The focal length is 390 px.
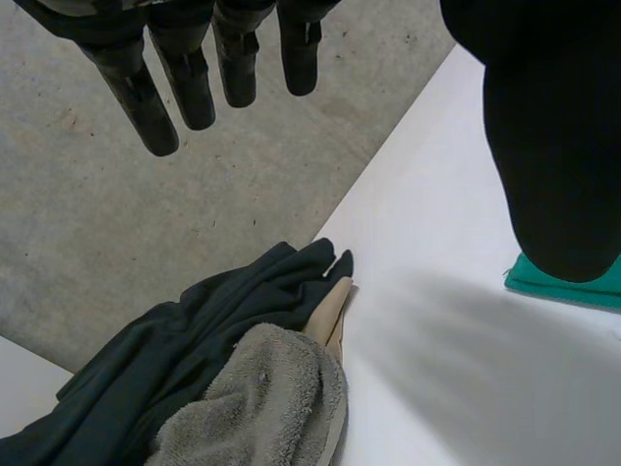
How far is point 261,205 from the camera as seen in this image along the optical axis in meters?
0.65

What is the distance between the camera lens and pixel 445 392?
22.9cm

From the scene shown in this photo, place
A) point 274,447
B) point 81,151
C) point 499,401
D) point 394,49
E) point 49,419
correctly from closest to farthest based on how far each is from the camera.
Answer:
1. point 499,401
2. point 274,447
3. point 49,419
4. point 81,151
5. point 394,49

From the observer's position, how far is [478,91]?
465 millimetres

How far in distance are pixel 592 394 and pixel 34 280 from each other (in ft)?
2.24

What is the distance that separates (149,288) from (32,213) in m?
0.20

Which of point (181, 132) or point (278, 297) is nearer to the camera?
point (278, 297)

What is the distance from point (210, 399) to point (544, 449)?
0.824ft

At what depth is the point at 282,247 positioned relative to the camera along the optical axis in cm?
47.8

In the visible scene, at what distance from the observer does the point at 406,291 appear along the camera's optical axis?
0.33m

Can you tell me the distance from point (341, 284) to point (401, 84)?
45.2cm

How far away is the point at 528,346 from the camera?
0.20 meters

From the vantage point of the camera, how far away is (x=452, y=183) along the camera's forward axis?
377 mm

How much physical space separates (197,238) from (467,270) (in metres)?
0.46

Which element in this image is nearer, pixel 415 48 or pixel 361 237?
pixel 361 237

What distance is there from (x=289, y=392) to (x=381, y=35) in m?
0.61

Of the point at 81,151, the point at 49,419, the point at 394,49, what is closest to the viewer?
the point at 49,419

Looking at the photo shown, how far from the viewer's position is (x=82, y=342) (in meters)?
0.61

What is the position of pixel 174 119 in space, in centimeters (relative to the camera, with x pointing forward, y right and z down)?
(60.1, -21.2, -17.7)

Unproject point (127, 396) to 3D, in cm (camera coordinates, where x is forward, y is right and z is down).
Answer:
(32.3, -15.5, 13.9)

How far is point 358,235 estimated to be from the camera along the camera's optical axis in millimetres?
503

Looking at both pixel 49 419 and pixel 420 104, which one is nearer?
pixel 49 419

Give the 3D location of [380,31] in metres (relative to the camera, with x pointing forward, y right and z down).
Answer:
(0.665, 0.121, -0.347)
